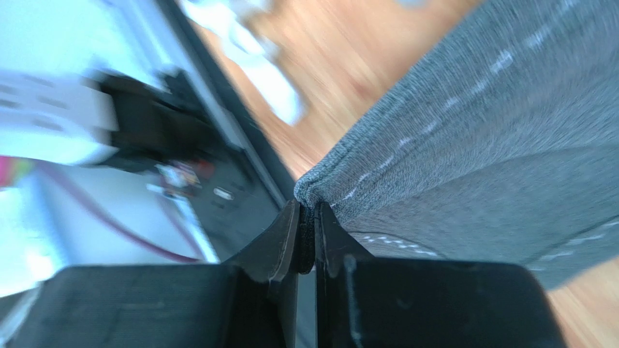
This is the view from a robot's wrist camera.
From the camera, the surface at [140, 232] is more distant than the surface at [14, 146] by 249 mm.
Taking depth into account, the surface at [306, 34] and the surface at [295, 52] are 22 mm apart.
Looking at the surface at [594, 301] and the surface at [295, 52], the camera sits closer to the surface at [594, 301].
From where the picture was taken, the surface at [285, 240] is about 95 mm away.
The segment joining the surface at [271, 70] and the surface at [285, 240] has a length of 274 mm.
